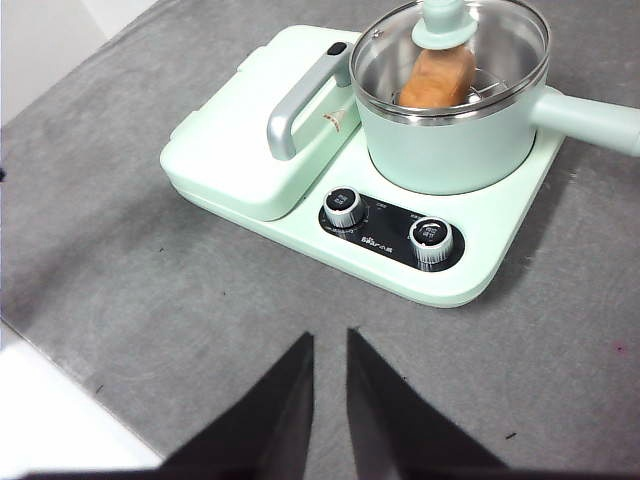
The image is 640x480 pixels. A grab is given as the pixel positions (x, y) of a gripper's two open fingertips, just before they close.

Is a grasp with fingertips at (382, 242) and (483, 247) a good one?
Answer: Yes

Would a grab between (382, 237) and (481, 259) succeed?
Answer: Yes

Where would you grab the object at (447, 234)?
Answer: [[397, 245], [465, 240]]

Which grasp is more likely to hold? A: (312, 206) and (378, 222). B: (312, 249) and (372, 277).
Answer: A

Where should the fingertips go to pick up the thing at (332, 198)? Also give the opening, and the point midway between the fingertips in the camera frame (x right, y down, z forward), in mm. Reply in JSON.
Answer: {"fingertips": [[336, 182], [357, 243]], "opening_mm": 74, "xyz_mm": [16, -24, 402]}

